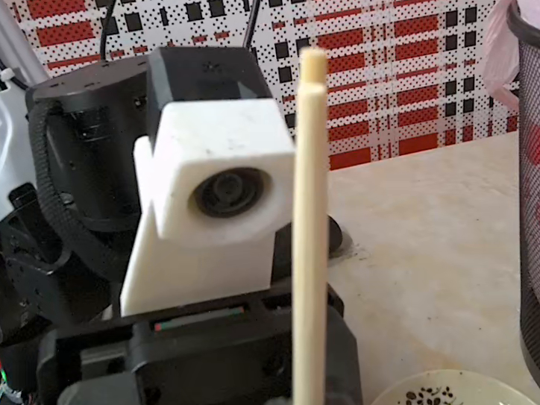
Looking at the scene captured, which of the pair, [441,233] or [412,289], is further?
[441,233]

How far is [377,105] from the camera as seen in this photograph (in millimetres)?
753

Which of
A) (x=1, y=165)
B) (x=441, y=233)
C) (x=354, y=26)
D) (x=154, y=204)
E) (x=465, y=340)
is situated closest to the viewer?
(x=154, y=204)

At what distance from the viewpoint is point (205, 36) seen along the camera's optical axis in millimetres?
673

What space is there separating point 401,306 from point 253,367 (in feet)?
1.162

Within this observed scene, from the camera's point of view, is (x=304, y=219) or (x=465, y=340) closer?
(x=304, y=219)

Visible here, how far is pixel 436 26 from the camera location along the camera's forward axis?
2.328 feet

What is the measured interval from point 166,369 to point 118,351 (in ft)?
0.065

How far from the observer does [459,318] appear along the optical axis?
1.545ft

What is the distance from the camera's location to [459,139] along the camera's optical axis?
0.806m

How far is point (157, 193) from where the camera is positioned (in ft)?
0.435

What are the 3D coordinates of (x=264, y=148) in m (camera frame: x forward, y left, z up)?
(0.127, 0.001, 0.013)

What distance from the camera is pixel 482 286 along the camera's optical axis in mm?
499

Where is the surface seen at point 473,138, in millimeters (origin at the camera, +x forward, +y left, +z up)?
(808, -342, 102)

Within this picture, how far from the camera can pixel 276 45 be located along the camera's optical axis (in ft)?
2.267

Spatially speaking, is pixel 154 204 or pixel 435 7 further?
pixel 435 7

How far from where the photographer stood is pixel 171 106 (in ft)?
0.429

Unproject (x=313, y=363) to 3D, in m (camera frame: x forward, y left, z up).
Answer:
(0.093, -0.008, -0.027)

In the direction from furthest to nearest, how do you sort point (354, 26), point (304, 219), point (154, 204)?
point (354, 26) → point (154, 204) → point (304, 219)

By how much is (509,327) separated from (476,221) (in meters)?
0.159

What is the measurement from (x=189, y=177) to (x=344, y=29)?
0.626 meters

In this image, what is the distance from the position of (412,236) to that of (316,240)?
0.524m

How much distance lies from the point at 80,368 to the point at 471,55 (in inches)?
28.62
